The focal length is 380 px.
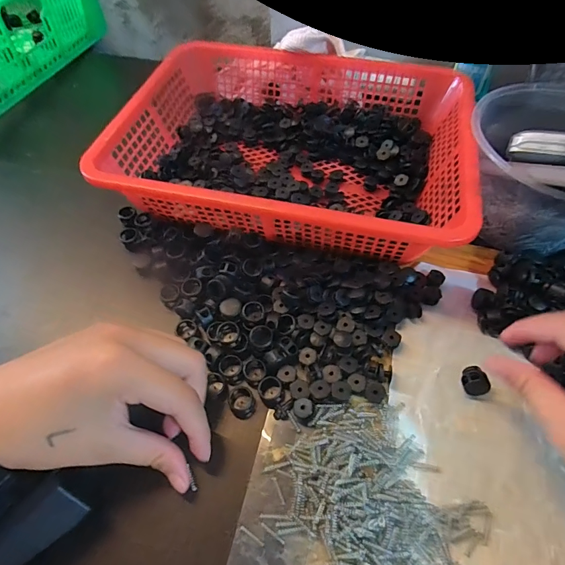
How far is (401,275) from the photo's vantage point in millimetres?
300

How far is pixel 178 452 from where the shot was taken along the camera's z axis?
0.737 ft

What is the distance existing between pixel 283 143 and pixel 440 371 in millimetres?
264

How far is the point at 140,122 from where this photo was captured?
0.342 meters

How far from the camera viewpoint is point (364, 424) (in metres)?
0.245

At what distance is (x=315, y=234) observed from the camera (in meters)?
0.304

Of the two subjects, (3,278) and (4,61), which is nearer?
(3,278)

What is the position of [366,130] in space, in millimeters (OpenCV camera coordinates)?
(87, -158, 392)

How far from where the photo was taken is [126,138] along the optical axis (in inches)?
12.87

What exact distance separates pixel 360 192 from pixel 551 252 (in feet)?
0.556

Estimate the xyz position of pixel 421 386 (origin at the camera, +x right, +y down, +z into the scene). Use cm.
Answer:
(9.7, 7.2, 26.5)

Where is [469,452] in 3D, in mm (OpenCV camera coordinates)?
(119, 108, 240)

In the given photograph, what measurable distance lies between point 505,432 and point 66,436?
25.8 centimetres

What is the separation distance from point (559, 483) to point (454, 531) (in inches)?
2.91

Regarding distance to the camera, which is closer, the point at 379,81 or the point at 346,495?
the point at 346,495

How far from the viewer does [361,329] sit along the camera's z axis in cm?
28.1

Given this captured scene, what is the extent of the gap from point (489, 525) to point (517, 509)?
0.020m

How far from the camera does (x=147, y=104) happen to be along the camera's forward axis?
35.0cm

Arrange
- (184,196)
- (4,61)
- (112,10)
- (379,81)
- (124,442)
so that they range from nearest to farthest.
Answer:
1. (124,442)
2. (184,196)
3. (379,81)
4. (4,61)
5. (112,10)

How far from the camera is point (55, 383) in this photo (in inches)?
7.50

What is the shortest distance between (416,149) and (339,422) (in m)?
0.273

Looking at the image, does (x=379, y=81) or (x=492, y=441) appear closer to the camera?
(x=492, y=441)

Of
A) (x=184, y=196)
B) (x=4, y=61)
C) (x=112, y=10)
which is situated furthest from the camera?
(x=112, y=10)
